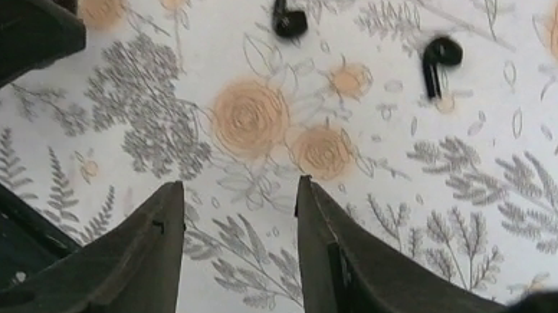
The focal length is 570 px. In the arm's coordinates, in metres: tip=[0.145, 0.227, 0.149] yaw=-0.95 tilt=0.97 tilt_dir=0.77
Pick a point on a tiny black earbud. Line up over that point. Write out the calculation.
Tiny black earbud: pixel (443, 52)
Spot straight below the gripper: (300, 181)
Gap right in the picture ≈ 0.069 m
Gap up in the picture ≈ 0.062 m
Picture right, in the arm's axes = (cos(yaw), sin(yaw)) = (cos(-0.95), sin(-0.95)) = (0.582, -0.813)
Picture up, in the arm's axes = (-sin(yaw), cos(yaw)) = (0.813, 0.582)
Move = gap right * picture right + gap up * picture up = 0.069 * (0.582, -0.813) + 0.062 * (0.813, 0.582) = (0.091, -0.020) m
New position = tip + move = (0.145, 0.227) + (0.091, -0.020) = (0.236, 0.207) m
Length of the move = sqrt(0.091^2 + (-0.020)^2) = 0.093 m
Already lined up (within 0.02 m)? 0.093 >= 0.02, so no
